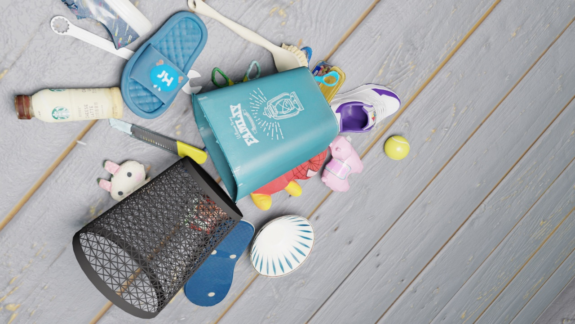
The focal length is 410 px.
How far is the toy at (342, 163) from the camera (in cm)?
100.5
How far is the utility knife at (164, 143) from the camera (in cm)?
81.5
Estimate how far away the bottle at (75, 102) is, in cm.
70.7
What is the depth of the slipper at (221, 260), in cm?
97.0
